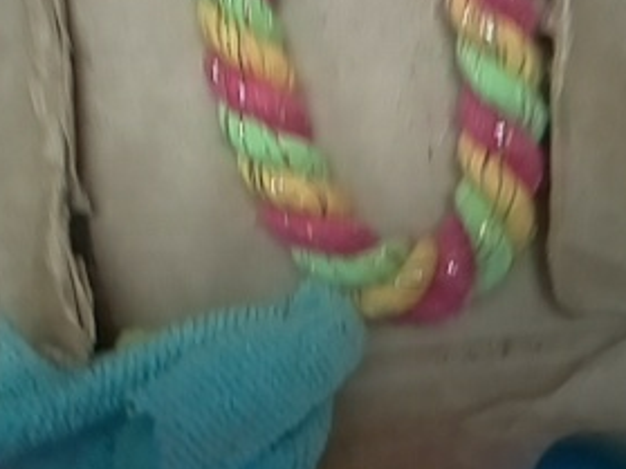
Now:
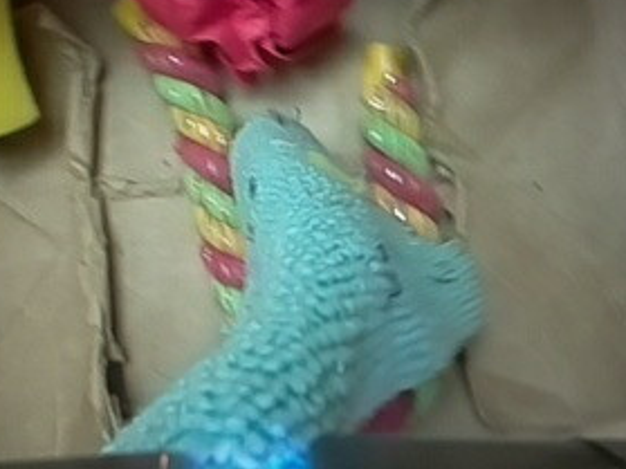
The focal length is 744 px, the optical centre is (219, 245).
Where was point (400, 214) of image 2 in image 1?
[486, 31]
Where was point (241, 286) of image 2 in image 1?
[260, 116]
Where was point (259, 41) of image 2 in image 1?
out of view
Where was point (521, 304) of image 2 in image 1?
[623, 162]
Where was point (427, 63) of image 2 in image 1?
out of view
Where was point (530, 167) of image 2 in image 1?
out of view
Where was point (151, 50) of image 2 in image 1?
out of view
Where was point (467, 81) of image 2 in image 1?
out of view
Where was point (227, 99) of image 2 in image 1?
out of view
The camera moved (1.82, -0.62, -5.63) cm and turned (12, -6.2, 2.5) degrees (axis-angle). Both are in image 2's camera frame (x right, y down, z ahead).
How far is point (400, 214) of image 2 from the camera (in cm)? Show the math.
In image 1: (486, 31)
Lens distortion: small
Without the rotation = (486, 31) rotated by (-12, 6.2, -2.5) degrees = (562, 174)
Disparity in x = 562 - 400 = 162 px
Pixels from centre = 562 - 219 = 343 px
Depth = (focal length * move right - pixels from centre * move ahead) / disparity = (744 * 1.82 - 343 * (-5.63)) / 162 = (1354.08 - (-1931.09)) / 162 = 3285.17 / 162 = 20.3 cm
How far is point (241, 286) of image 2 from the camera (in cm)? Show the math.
In image 1: (260, 116)
Lens distortion: small
Without the rotation = (260, 116) rotated by (-12, 6.2, -2.5) degrees = (338, 269)
Disparity in x = 338 - 241 = 97 px
Pixels from centre = 338 - 219 = 119 px
Depth = (focal length * move right - pixels from centre * move ahead) / disparity = (744 * 1.82 - 119 * (-5.63)) / 97 = (1354.08 - (-669.97)) / 97 = 2024.05 / 97 = 20.9 cm
